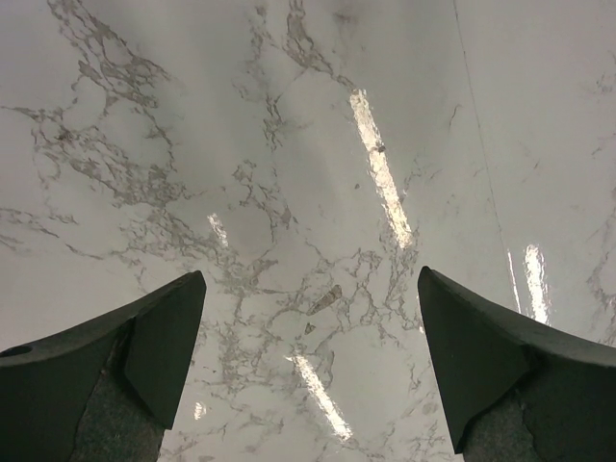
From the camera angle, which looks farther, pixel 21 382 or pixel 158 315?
pixel 158 315

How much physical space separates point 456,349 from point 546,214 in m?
0.159

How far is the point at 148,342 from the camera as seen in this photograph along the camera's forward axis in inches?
3.94

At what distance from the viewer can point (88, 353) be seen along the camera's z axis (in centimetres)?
7.4

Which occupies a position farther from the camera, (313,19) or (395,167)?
(395,167)

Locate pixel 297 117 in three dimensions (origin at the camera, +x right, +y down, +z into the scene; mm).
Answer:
(-7, -54, 178)

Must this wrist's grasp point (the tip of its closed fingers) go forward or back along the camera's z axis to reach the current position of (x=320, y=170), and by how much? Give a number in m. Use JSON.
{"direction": "forward", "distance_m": 0.042}

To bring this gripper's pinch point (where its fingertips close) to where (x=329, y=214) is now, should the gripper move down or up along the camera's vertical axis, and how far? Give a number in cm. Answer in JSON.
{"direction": "up", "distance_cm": 2.8}

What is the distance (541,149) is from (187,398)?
0.258 metres

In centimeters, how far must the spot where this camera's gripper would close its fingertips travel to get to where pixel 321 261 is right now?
6.4

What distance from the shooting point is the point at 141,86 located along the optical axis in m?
0.161

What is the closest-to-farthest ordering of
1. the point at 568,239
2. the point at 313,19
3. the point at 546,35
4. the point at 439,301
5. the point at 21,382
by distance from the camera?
1. the point at 21,382
2. the point at 439,301
3. the point at 313,19
4. the point at 546,35
5. the point at 568,239

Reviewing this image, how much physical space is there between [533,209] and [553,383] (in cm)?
18.6

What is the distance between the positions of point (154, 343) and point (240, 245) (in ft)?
0.327

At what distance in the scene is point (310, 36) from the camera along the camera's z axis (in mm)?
165

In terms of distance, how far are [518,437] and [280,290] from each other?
0.497 ft

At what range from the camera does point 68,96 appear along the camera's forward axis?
0.158 metres

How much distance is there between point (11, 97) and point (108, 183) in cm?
4.9

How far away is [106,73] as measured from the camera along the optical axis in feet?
0.516

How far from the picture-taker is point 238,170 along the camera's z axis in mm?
184

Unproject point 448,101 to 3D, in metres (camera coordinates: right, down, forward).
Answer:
(0.067, -0.066, 0.188)

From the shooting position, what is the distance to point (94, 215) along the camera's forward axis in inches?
7.10

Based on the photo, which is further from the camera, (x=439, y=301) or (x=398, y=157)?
(x=398, y=157)

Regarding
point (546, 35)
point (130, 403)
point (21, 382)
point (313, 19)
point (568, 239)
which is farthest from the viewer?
point (568, 239)

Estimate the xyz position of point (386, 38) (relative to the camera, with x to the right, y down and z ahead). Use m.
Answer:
(0.033, -0.088, 0.171)

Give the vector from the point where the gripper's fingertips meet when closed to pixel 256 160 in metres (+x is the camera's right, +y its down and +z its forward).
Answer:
(-0.026, -0.054, 0.034)

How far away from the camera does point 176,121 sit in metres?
0.170
